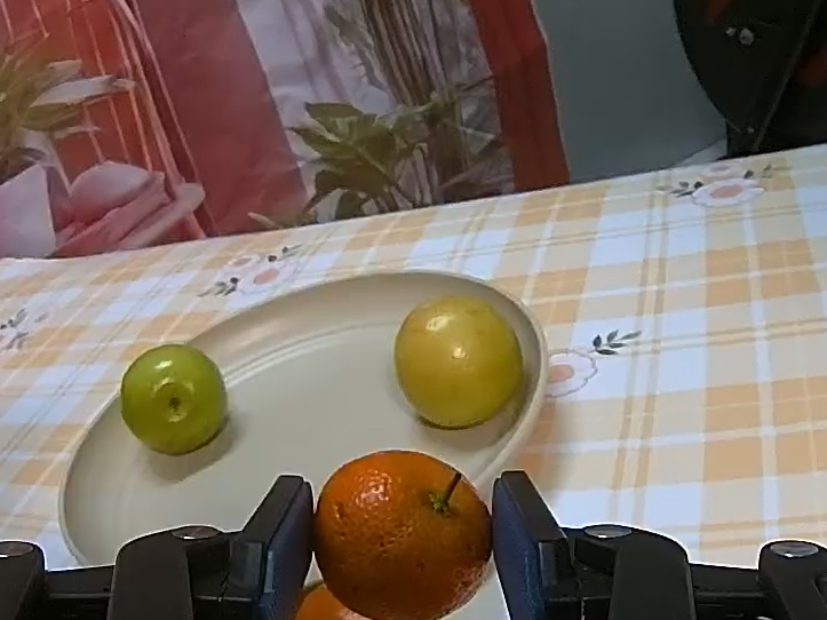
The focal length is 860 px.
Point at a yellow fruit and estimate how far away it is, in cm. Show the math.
Location: (456, 354)
Edge pixels: (437, 298), (478, 422)
Size in pixels = √((478 - 437)² + (422 - 298)²) = 131 px
Actual size ≈ 4.7 cm
Depth = focal length × actual size / size in pixels = 860 × 4.7 / 131 = 30.9 cm
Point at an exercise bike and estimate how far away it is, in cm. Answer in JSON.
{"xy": [826, 18], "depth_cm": 111.7}
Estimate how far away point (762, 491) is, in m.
0.241
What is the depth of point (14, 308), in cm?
59.6
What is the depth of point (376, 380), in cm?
35.8
